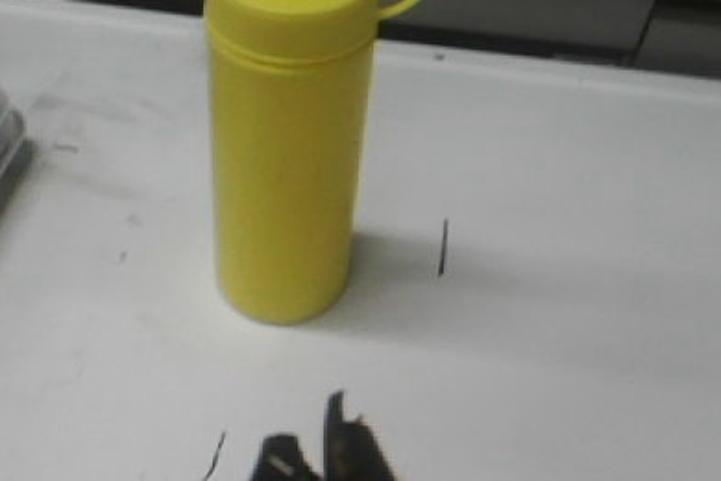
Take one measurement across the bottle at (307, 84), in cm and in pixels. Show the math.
Actual span ≈ 5.7 cm
Opposite edges: (211, 84), (368, 84)
Apparent span = 368 - 211 = 157 px
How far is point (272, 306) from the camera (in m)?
0.41
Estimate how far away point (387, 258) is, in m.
0.45
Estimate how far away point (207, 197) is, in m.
0.47
